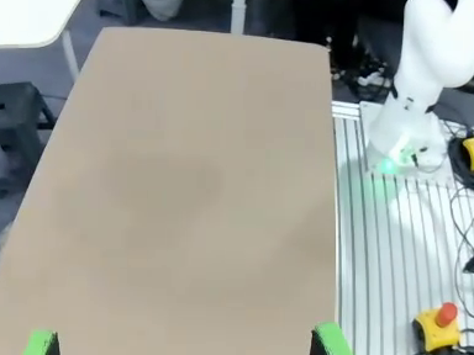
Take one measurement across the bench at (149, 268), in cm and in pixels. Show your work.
True span ≈ 60.2 cm
Edge pixels: (0, 256), (335, 284)
Span in pixels = √((335 − 0)² + (284 − 256)²) = 336 px
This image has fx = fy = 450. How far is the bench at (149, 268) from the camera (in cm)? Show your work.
Depth = focal length × true span / span in pixels = 450 × 60.2 / 336 = 80.6 cm
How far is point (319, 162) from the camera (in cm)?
87.1
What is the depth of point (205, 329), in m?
0.700
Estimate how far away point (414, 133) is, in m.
0.959
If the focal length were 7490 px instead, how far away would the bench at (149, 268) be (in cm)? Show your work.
Depth = focal length × true span / span in pixels = 7490 × 60.2 / 336 = 1342.0 cm
